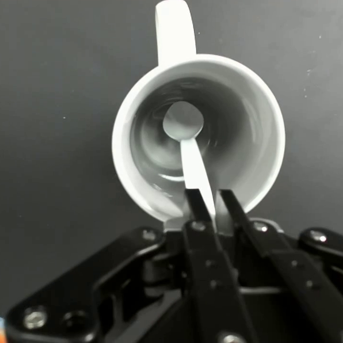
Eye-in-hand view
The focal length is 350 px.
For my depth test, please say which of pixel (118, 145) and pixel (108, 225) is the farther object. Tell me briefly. I think pixel (108, 225).
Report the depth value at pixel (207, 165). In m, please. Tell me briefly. I'd estimate 0.275 meters.
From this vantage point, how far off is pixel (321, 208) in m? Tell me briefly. It's 0.322 meters away.
